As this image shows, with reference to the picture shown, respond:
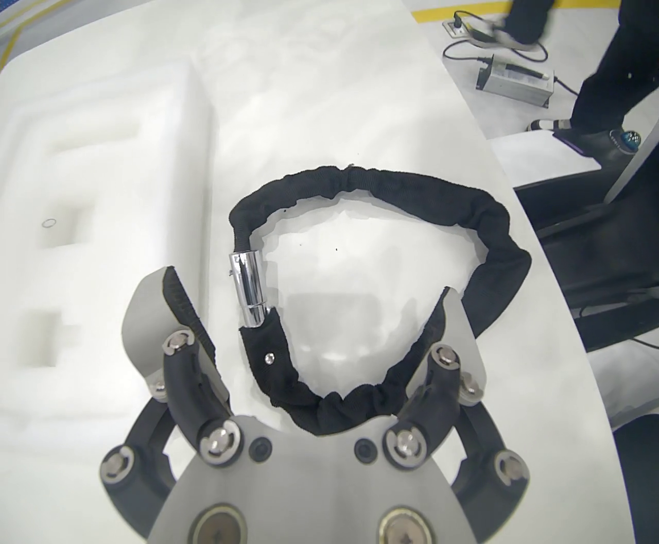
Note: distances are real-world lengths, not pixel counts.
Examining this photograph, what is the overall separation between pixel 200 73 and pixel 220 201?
7.02 inches

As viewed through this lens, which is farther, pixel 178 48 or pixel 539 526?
pixel 178 48

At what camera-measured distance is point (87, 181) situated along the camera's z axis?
194mm

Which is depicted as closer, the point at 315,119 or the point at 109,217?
the point at 109,217

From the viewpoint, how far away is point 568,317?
17.2 centimetres

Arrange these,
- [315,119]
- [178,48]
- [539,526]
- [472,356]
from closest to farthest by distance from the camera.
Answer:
[472,356], [539,526], [315,119], [178,48]

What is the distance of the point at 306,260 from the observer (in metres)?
0.199

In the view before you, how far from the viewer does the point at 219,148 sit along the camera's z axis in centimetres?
23.6

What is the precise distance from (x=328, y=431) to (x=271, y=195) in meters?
0.164

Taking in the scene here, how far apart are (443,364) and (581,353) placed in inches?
6.88

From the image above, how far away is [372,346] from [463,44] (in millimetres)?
1555

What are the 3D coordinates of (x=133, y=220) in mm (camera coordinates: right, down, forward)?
(-134, -42, 177)

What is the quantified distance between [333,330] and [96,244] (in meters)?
0.187

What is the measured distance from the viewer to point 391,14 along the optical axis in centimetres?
27.6

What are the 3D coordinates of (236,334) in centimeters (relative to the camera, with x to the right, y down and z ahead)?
(-6.0, 4.3, 18.6)

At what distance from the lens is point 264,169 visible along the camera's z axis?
22.6cm

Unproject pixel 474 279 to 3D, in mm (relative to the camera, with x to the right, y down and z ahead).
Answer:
(115, 2, 174)

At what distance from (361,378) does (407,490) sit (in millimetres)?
123

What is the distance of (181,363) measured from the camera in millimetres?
80

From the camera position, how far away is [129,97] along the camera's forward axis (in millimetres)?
214

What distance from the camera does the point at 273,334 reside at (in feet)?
0.540

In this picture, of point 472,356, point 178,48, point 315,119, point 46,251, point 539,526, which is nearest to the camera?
point 472,356

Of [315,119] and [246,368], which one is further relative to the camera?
[315,119]
